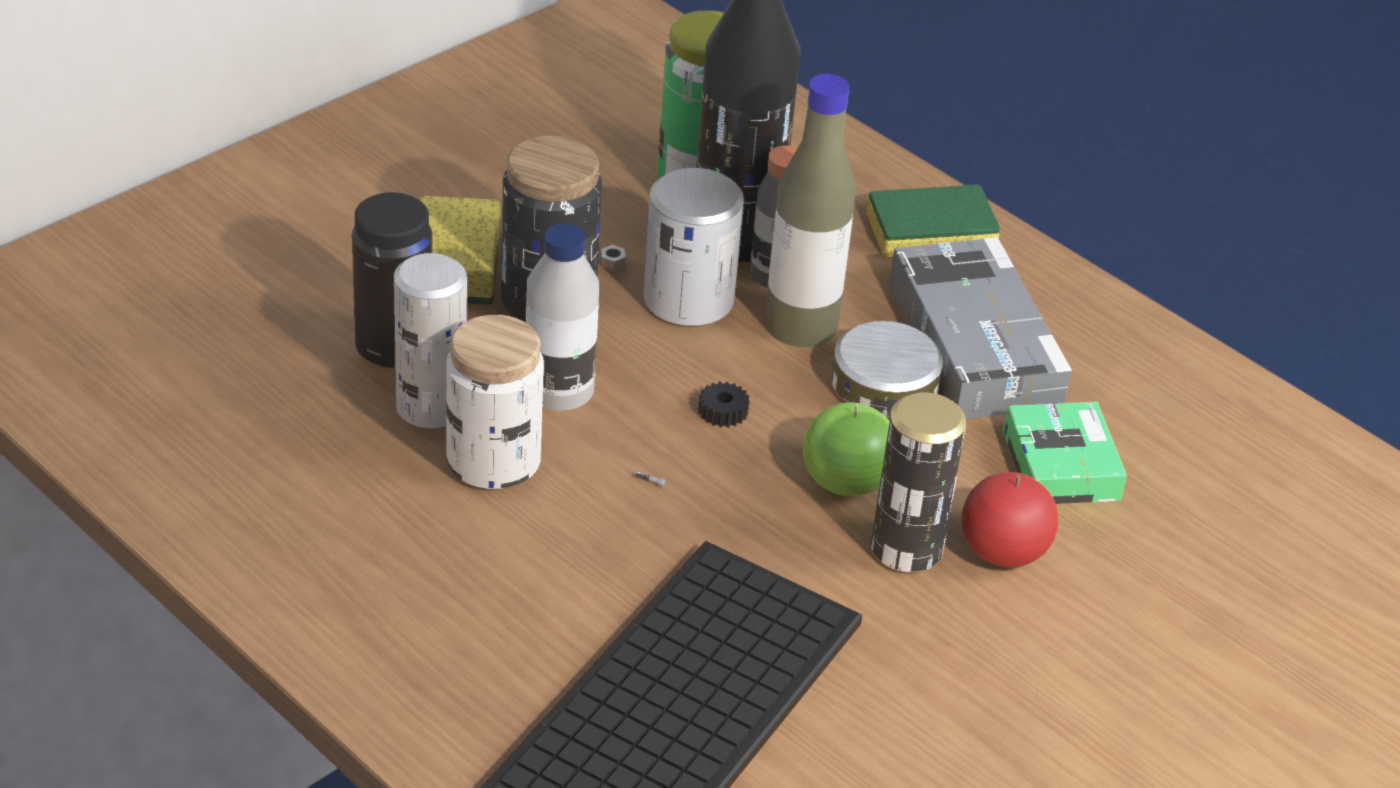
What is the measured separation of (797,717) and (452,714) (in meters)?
0.234

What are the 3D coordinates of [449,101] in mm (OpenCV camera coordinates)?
(-224, -262, 2225)

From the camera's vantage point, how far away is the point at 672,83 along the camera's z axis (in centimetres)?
207.0

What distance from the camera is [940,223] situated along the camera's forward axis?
6.862ft

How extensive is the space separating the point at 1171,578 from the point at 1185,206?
1.983 metres

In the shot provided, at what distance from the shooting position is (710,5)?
13.327 feet

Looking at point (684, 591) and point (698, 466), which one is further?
point (698, 466)

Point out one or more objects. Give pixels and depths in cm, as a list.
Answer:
- gear (723, 404): 191.2 cm
- jar (544, 202): 191.1 cm

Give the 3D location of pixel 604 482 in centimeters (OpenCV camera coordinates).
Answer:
(-7.1, 6.6, 185.7)

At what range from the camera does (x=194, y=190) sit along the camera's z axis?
2099 mm

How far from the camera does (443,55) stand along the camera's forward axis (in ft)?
7.482

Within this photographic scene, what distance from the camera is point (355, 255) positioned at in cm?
188.1

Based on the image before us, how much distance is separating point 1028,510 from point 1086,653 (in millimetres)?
109

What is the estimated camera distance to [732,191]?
1.961 m

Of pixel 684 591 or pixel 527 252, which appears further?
pixel 527 252

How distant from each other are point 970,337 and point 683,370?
0.227 meters

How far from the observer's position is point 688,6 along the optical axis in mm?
4055

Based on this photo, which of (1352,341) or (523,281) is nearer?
(523,281)
